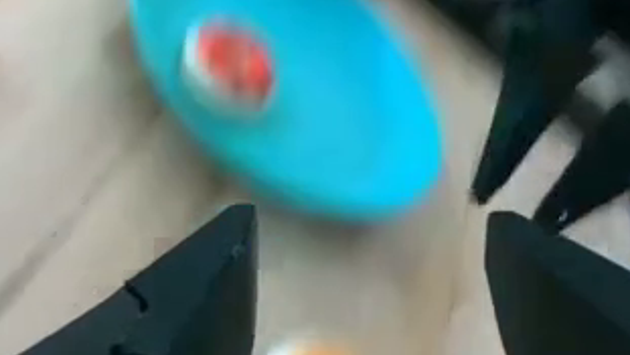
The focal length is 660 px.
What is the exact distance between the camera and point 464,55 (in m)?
0.55

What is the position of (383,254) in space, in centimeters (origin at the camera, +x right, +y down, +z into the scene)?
(3.6, 4.0, 34.8)

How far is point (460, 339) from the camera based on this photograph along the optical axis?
0.35 metres

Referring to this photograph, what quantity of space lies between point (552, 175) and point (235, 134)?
1.018ft

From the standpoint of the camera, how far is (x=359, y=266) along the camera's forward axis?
13.10 inches

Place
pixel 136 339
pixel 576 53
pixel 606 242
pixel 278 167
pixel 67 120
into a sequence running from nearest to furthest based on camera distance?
pixel 136 339
pixel 576 53
pixel 67 120
pixel 278 167
pixel 606 242

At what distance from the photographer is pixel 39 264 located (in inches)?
9.28

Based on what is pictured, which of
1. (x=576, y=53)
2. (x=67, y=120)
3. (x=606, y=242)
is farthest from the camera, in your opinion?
(x=606, y=242)

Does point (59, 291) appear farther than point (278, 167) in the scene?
No

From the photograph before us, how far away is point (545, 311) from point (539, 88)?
162 millimetres

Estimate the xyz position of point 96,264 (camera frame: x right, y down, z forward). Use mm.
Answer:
(-81, 32, 249)

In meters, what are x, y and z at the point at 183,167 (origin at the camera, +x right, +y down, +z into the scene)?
(-0.059, -0.005, 0.298)

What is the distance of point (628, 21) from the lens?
8.72 inches

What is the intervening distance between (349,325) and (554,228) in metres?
0.10

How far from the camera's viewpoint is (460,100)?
0.50 meters

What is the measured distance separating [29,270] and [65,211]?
2.8 centimetres

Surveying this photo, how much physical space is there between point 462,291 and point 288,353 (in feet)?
0.45

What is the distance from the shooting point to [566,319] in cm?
8.2

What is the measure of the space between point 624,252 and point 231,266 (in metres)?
0.52

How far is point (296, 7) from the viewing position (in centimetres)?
41.2

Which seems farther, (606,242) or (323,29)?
(606,242)

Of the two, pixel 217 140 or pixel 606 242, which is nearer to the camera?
pixel 217 140

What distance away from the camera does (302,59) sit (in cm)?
39.8
